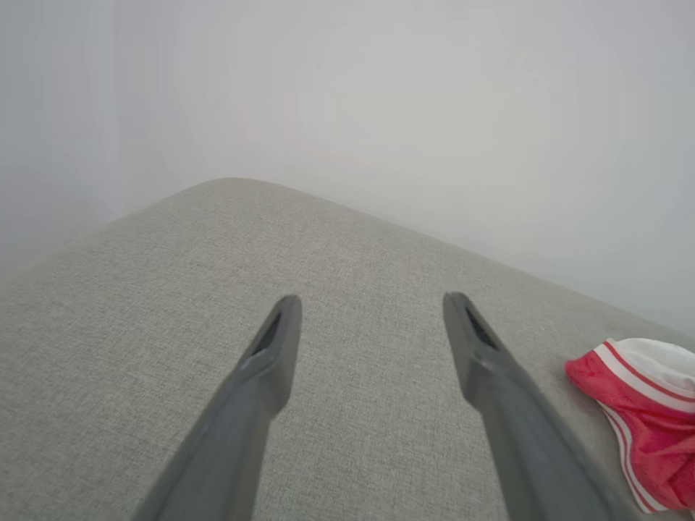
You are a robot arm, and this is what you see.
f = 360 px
[request] Straight-line distance, the surface at <139, 192> to the surface at <434, 127>, in inches?
[reply] about 22.4 inches
[request] What's farther from the viewpoint: the surface at <109, 356> or the surface at <386, 288>?
[reply] the surface at <386, 288>
[request] How far is the surface at <139, 192> from me, looking through this camera, in inches?
[reply] about 27.9 inches
